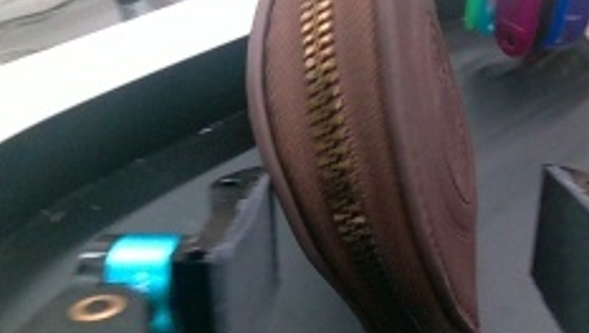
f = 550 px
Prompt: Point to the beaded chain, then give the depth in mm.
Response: Not in the image

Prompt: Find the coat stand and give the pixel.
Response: Not in frame

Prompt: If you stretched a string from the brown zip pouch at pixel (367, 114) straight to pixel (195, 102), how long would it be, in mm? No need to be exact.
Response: 123 mm

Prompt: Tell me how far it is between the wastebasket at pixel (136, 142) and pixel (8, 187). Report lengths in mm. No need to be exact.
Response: Can't see any wastebasket

